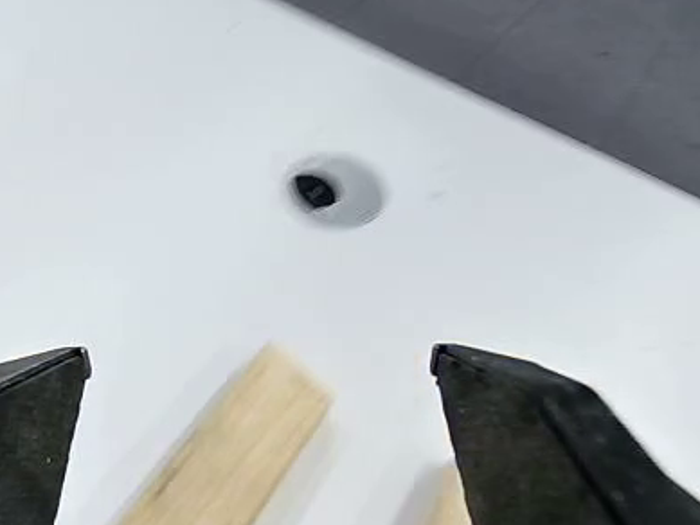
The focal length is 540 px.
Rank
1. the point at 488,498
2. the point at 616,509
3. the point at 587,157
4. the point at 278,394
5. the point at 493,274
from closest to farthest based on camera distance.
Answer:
the point at 616,509 < the point at 488,498 < the point at 278,394 < the point at 493,274 < the point at 587,157

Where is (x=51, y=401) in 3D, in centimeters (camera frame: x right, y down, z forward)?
(-4.8, 2.2, 8.0)

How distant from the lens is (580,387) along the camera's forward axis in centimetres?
7.7

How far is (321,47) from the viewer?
14.91 inches

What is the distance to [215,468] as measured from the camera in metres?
0.17

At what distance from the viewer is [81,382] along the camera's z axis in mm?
92

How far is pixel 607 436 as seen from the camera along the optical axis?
0.07 meters

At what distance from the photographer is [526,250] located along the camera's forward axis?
0.973 feet

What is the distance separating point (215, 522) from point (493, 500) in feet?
0.35

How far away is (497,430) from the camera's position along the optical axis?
0.264 ft

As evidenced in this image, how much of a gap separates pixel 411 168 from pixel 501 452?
25.4cm

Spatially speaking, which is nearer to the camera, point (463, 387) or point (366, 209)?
point (463, 387)

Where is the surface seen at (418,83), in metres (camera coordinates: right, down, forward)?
(0.041, -0.111, 0.372)

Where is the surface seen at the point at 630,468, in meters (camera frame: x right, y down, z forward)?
(0.031, 0.023, 0.063)

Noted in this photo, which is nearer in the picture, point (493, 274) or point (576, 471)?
point (576, 471)

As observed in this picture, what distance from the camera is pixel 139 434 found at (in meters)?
0.19

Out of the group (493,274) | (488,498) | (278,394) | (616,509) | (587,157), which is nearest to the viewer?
(616,509)

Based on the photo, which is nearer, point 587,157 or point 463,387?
point 463,387

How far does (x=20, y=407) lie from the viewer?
2.76 inches

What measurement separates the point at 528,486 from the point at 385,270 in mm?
199

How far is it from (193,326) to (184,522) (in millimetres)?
88

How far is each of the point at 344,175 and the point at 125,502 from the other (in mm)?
200
